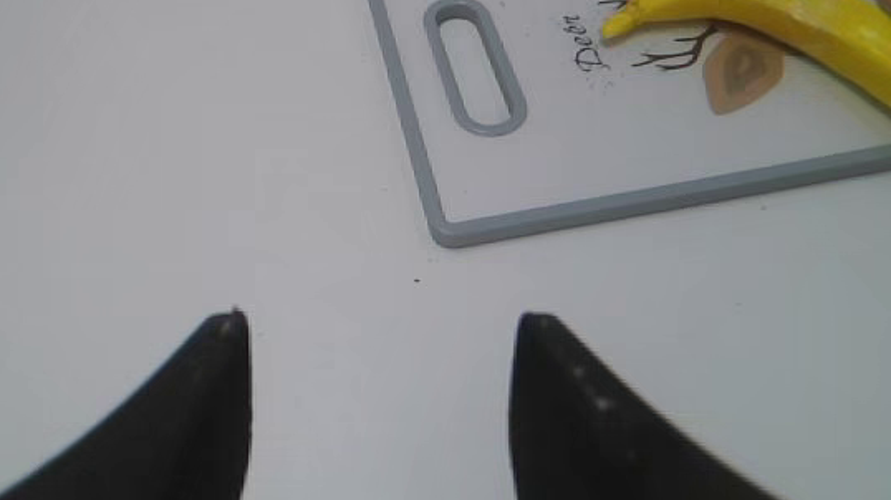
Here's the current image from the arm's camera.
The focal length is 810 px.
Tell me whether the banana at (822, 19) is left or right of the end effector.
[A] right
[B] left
[A]
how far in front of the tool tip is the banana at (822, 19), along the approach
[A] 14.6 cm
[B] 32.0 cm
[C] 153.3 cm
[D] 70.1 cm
[B]
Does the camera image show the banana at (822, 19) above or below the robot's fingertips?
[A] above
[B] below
[A]
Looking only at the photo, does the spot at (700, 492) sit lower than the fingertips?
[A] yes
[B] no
[A]
